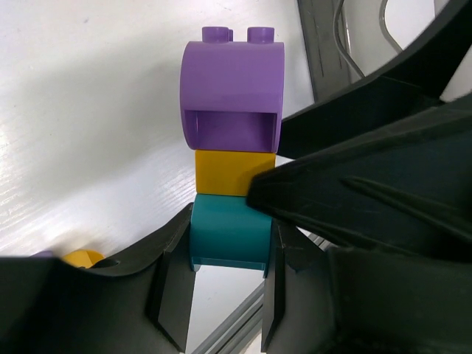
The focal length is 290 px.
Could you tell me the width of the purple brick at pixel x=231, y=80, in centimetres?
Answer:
3.2 centimetres.
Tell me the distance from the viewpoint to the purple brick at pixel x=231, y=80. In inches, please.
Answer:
3.5 inches.
